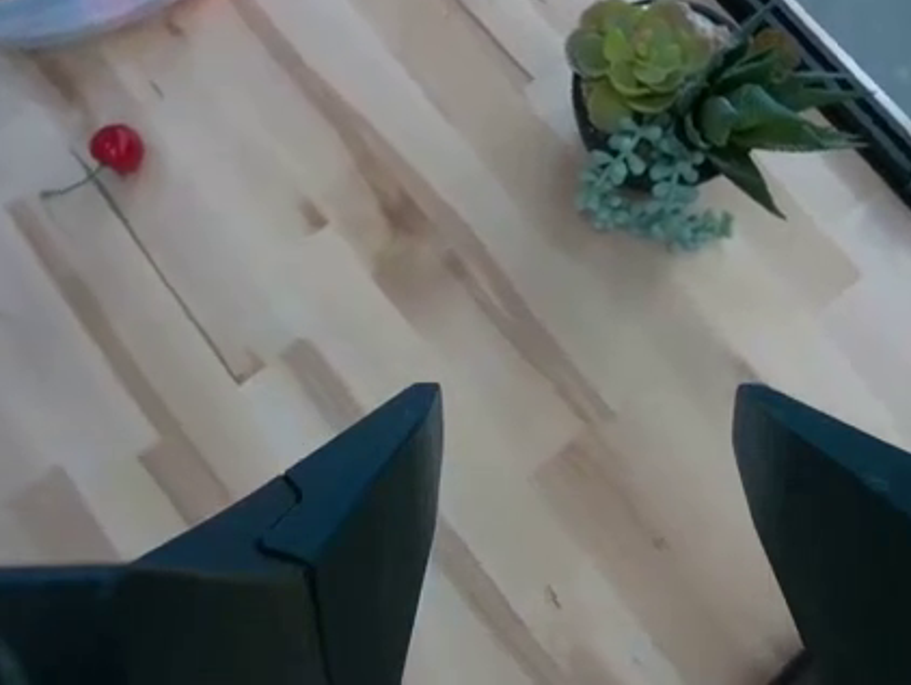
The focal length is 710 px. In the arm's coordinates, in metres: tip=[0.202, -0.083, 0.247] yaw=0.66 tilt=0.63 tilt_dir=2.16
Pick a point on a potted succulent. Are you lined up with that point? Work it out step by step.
Potted succulent: pixel (696, 93)
Going straight down, the gripper lands at: (538, 468)
Offset right in the picture ≈ 0.069 m
Offset up in the picture ≈ 0.165 m
Picture right, in the arm's axes = (cos(yaw), sin(yaw)) = (cos(0.66), sin(0.66)) = (0.790, 0.613)
Picture up, in the arm's axes = (-sin(yaw), cos(yaw)) = (-0.613, 0.790)
Move = offset right × picture right + offset up × picture up = 0.069 × (0.790, 0.613) + 0.165 × (-0.613, 0.790) = (-0.047, 0.173) m
Target = tip + move = (0.202, -0.083) + (-0.047, 0.173) = (0.155, 0.090) m
Length of the move = √((-0.047)² + 0.173²) = 0.179 m
Lined up (within 0.02 m)? 0.179 ≥ 0.02, so no
